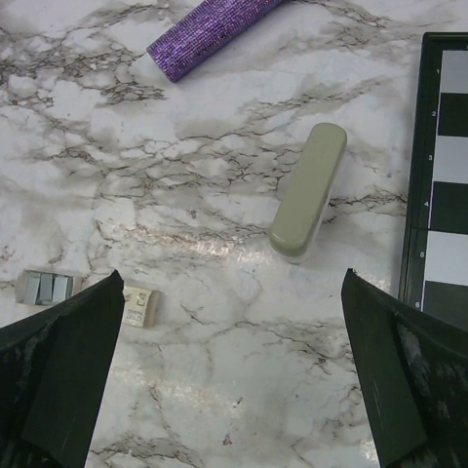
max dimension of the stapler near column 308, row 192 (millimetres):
105
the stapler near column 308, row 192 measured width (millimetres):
32
